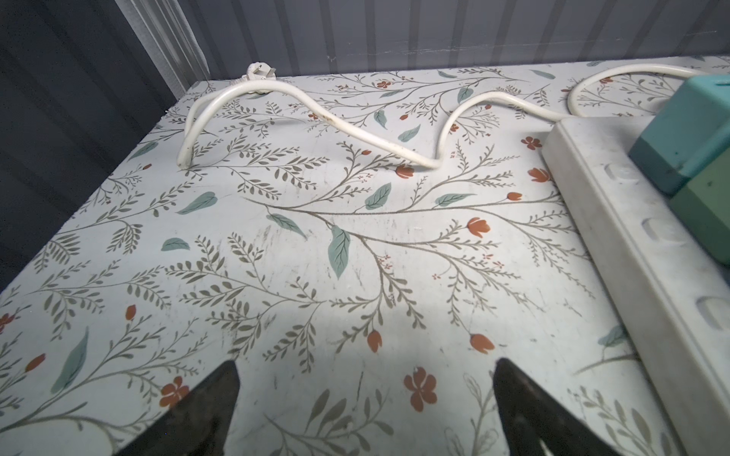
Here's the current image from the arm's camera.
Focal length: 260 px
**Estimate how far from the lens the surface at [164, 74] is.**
34.3 cm

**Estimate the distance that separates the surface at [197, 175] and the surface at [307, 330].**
18.0 cm

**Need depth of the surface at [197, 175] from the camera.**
23.5 cm

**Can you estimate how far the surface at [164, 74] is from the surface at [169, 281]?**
31.5 cm

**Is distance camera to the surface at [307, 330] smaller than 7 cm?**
no

